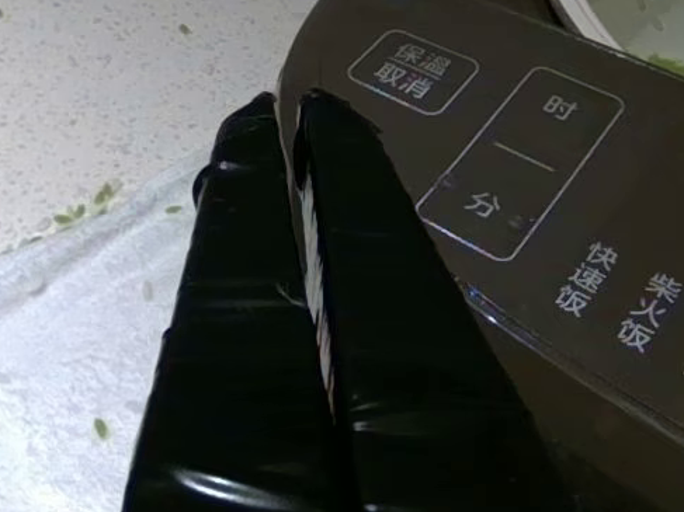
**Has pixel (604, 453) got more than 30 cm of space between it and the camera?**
no

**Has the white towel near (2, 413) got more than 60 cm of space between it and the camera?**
no

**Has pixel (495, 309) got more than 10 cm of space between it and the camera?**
yes

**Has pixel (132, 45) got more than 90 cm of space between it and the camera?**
no

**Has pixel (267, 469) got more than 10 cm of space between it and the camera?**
no

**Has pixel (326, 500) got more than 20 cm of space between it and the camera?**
no

